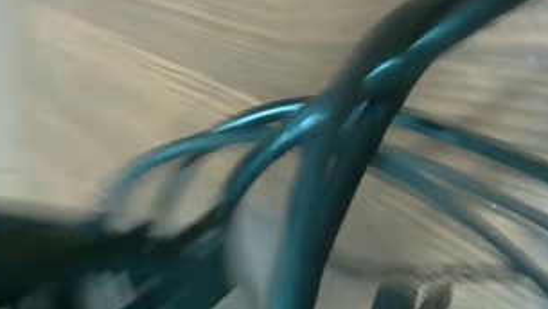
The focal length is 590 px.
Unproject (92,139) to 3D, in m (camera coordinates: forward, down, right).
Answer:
(0.602, -0.015, -0.185)

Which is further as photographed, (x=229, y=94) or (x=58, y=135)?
(x=58, y=135)

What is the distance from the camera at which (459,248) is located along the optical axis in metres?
0.272

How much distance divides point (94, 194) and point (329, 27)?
0.368 metres

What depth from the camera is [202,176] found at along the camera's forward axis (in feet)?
1.452

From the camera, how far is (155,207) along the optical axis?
50.4cm

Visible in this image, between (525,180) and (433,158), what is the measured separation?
0.156 ft

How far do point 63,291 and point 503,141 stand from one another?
191 mm

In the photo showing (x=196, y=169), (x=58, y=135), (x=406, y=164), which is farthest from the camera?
(x=58, y=135)

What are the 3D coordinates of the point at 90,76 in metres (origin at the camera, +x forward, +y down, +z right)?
(0.596, -0.078, -0.184)

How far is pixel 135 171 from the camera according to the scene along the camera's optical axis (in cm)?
52.9

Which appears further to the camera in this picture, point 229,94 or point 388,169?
point 229,94

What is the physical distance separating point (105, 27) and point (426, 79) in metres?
0.371

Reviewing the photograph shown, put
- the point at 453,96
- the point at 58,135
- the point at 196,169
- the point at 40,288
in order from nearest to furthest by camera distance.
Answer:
the point at 40,288 < the point at 453,96 < the point at 196,169 < the point at 58,135

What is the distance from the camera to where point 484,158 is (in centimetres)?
26.1

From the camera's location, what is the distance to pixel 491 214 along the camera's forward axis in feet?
0.851

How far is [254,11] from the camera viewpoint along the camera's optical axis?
386mm

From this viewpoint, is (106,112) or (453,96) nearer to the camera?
(453,96)

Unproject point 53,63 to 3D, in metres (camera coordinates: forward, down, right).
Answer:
(0.675, -0.102, -0.251)

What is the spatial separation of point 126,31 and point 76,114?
147mm

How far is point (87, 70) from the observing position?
23.73 inches

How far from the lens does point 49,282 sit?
0.146 meters

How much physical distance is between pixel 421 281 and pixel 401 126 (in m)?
0.079
